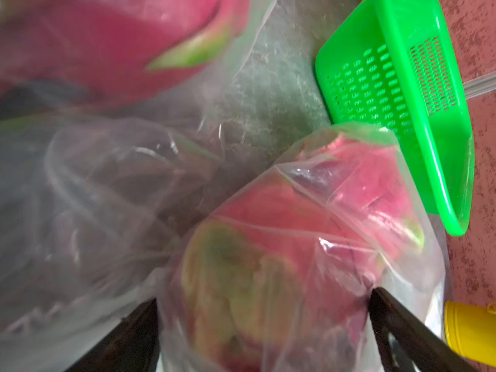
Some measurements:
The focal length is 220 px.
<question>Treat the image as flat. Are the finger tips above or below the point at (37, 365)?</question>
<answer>The finger tips appear above the point at (37, 365) in the image.</answer>
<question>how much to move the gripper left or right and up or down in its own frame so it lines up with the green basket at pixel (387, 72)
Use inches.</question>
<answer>The sideways and vertical offset from the gripper's axis to the green basket at pixel (387, 72) is 4.1 in to the right and 3.1 in up.</answer>
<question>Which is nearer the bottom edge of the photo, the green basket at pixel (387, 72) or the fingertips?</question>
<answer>The fingertips are nearer the bottom of the photo than the green basket at pixel (387, 72).</answer>
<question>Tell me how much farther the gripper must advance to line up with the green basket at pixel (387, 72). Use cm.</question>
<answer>14.6 cm ahead.</answer>
